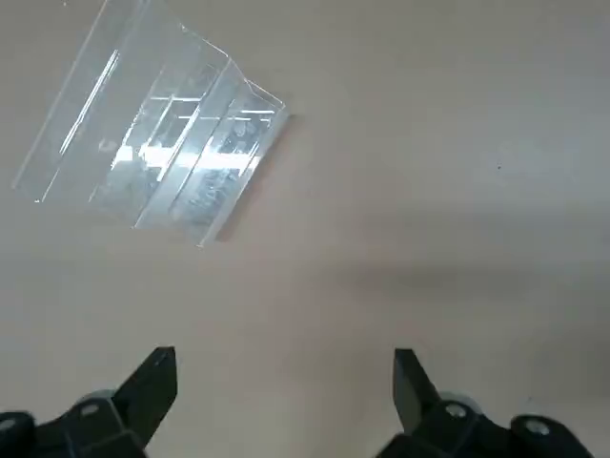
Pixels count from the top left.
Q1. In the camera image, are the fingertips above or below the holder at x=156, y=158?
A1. Below.

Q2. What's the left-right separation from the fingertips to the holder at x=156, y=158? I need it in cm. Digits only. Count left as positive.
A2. +19

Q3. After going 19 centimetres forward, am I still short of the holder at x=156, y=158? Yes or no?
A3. Yes.

